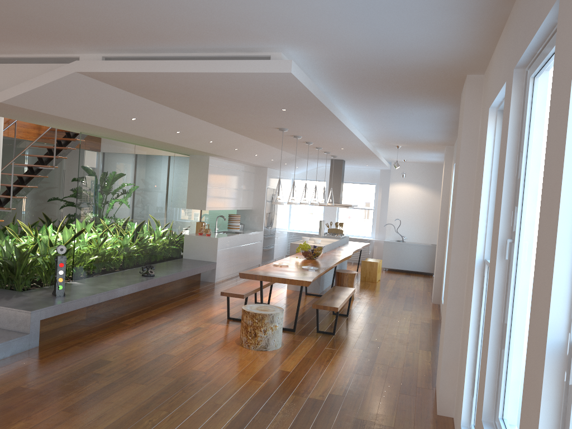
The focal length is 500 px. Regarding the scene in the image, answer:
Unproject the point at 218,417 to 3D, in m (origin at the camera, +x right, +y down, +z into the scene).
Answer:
(-0.49, 1.49, 3.64)

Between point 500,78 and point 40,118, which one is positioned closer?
point 500,78

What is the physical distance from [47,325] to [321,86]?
3863 millimetres

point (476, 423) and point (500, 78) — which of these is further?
point (500, 78)

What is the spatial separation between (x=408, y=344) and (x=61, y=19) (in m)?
4.85

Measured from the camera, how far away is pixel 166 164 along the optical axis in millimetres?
8292

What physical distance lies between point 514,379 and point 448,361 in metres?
1.94

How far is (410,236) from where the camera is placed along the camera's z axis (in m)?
12.4

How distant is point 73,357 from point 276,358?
194cm

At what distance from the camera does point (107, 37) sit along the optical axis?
11.7 ft

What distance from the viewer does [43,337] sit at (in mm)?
5152

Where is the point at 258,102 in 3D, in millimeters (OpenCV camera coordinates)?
(-263, -1067, 4718)

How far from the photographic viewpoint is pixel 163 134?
6.42m

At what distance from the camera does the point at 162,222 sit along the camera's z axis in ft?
27.3

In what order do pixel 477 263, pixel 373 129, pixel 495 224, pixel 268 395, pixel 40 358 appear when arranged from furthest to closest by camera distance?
1. pixel 373 129
2. pixel 40 358
3. pixel 268 395
4. pixel 477 263
5. pixel 495 224

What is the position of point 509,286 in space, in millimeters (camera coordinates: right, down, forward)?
(1033, 331, 2287)

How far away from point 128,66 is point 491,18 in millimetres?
2606

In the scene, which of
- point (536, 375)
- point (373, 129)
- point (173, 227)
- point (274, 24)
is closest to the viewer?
point (536, 375)

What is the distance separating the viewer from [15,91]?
4141mm

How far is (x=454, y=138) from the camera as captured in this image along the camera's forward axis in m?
7.49

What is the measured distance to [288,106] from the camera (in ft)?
15.9

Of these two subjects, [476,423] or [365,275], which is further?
[365,275]

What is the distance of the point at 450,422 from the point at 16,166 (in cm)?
741
